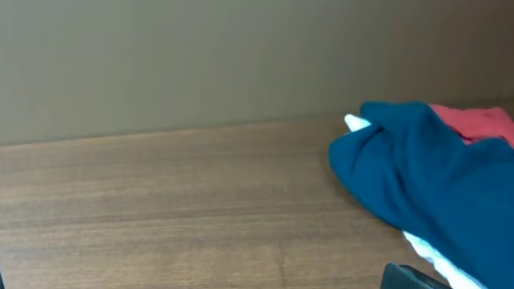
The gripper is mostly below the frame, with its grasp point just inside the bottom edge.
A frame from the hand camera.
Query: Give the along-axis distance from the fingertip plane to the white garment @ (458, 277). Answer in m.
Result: 0.164 m
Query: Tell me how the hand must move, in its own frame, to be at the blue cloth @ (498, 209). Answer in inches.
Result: Right 9.5 in, down 4.5 in, forward 7.6 in
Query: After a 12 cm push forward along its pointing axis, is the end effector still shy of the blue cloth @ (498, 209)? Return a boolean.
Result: True
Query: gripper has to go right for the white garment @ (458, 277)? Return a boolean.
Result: True
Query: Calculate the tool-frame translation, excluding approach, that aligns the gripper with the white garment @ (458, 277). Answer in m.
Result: Right 0.204 m, down 0.158 m
